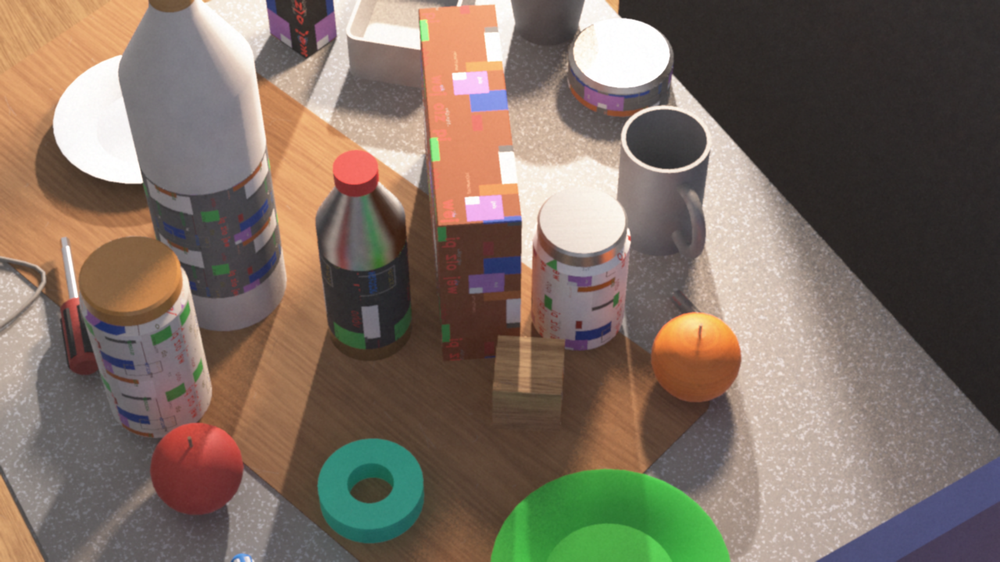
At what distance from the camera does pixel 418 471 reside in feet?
4.10

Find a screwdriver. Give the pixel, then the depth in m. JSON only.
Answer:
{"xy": [74, 321], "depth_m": 1.321}

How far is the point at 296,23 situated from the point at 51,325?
0.33 m

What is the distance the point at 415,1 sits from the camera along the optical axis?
5.103 ft

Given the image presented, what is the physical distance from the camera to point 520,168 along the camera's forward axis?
1.45 meters

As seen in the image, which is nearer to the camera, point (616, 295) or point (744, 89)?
point (616, 295)

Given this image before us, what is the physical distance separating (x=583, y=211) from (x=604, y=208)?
1.5 centimetres

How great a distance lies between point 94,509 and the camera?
1256mm

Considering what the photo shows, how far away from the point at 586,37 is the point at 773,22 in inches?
8.99

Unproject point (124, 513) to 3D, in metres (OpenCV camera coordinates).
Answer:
(-0.258, 0.159, 1.254)

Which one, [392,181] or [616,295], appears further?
[392,181]

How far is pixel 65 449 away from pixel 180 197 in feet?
0.68

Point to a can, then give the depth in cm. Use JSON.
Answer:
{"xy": [619, 67], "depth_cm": 146.4}

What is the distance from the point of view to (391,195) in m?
1.24

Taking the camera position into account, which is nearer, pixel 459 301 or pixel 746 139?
pixel 459 301

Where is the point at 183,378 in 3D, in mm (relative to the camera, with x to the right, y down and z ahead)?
(-216, 66, 1243)

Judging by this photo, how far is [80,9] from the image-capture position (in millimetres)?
2873

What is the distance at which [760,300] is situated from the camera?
136.5 cm

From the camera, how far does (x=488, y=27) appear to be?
4.325ft
